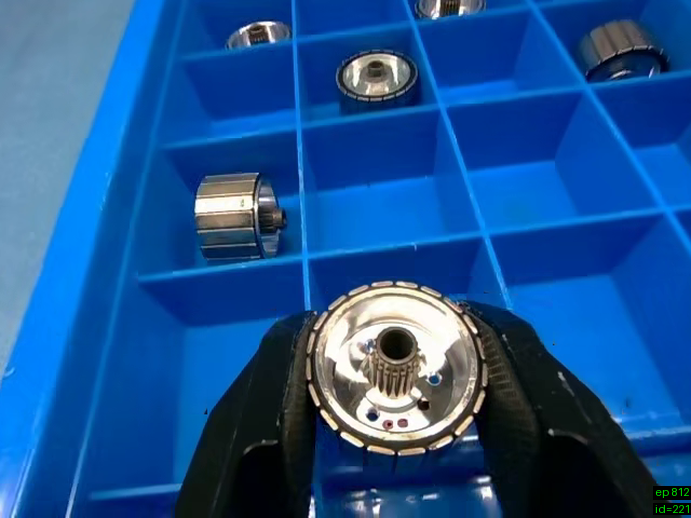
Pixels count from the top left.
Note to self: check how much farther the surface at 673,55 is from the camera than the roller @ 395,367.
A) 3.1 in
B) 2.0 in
A
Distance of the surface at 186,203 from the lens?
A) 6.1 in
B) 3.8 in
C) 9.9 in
A
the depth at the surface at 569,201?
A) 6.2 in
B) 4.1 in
A
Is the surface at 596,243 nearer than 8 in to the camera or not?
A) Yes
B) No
A
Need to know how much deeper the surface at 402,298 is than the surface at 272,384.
1.0 in
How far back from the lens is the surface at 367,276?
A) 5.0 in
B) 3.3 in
A
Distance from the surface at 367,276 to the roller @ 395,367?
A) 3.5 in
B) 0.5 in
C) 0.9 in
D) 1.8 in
D
